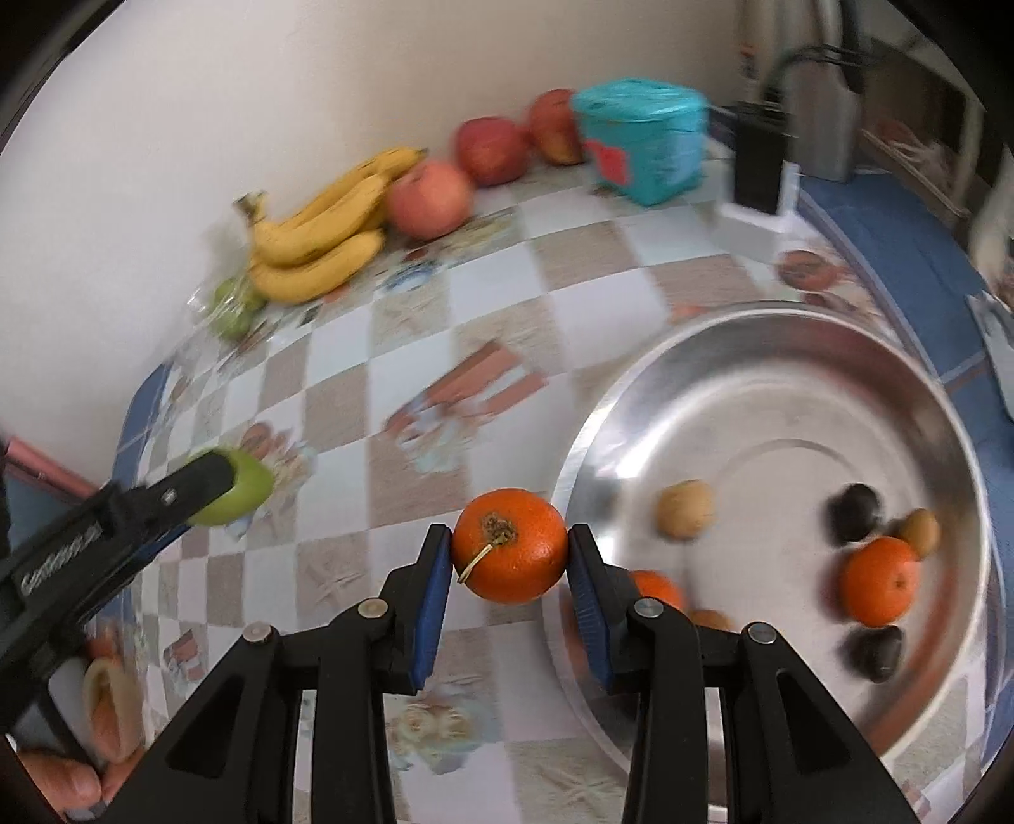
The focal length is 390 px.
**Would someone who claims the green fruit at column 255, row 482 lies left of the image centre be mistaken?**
no

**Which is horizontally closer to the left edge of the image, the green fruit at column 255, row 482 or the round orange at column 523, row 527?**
the green fruit

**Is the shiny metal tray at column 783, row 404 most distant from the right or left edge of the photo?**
left

